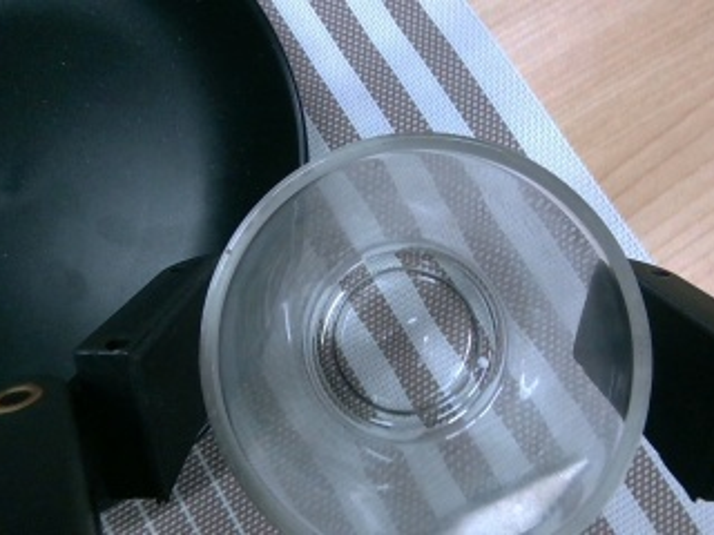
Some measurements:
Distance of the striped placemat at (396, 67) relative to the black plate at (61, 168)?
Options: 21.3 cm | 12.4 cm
12.4 cm
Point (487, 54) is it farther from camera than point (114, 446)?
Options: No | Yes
Yes
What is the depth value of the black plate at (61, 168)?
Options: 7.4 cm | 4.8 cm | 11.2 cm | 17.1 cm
17.1 cm
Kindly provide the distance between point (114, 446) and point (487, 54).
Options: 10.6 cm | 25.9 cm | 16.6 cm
16.6 cm
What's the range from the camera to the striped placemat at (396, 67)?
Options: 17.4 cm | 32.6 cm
17.4 cm
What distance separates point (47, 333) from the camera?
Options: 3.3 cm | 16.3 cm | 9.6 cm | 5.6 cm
16.3 cm
